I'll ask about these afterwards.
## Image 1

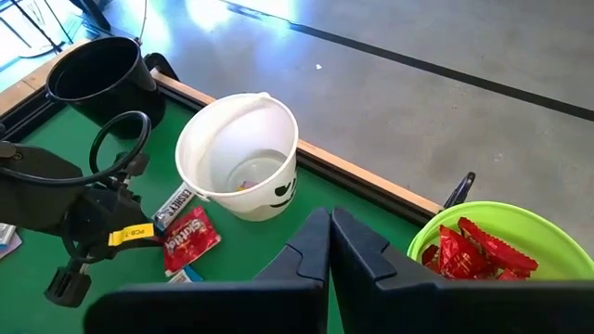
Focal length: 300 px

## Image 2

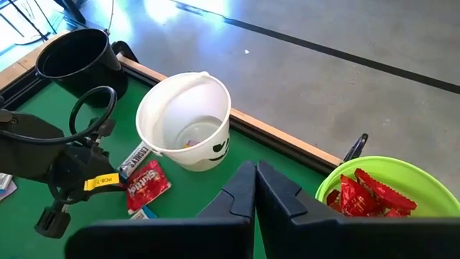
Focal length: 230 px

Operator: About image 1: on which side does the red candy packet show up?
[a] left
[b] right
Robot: a
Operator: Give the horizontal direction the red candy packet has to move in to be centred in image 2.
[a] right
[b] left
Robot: a
